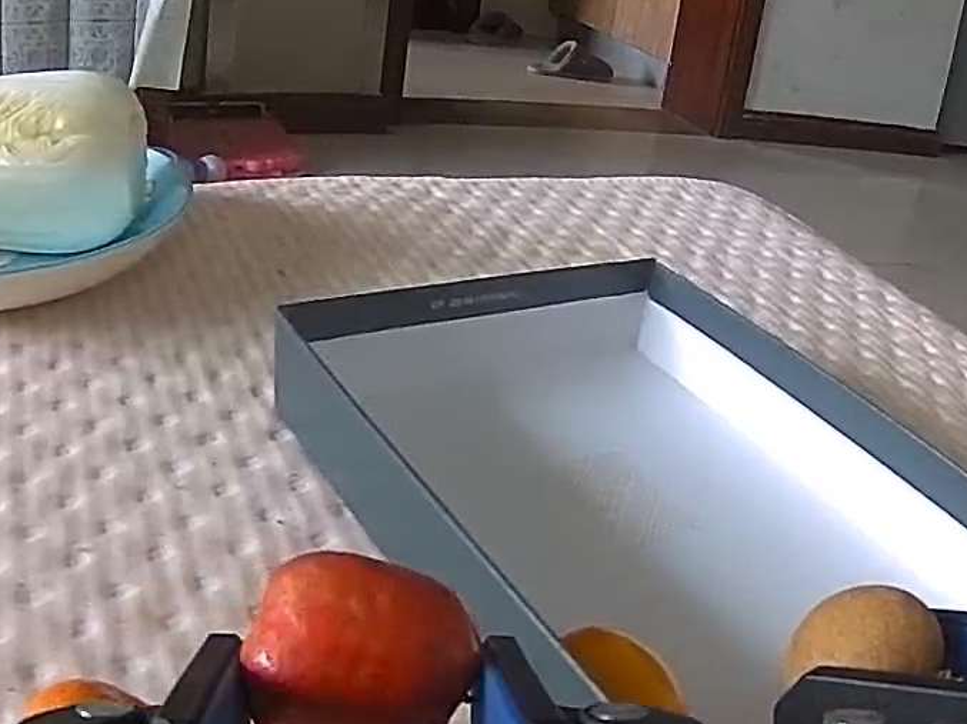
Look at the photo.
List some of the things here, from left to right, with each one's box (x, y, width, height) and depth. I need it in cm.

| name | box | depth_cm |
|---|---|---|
| orange fruit | [560, 625, 127, 89] | 24.7 |
| brown round fruit | [781, 585, 165, 102] | 14.5 |

